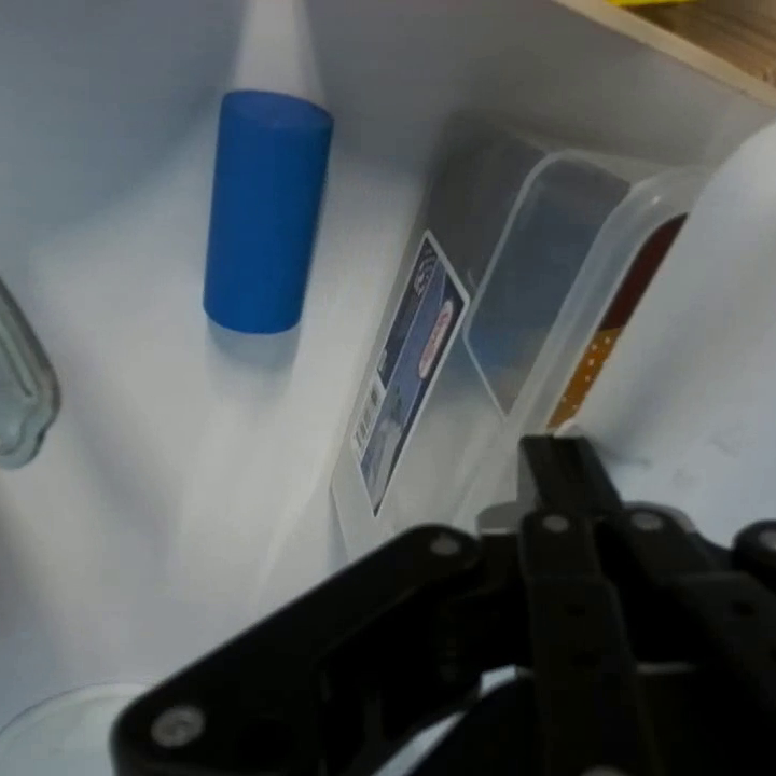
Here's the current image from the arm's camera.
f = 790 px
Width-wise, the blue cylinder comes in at 0.029 m.
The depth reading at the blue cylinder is 0.203 m.
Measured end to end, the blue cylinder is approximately 0.068 m.
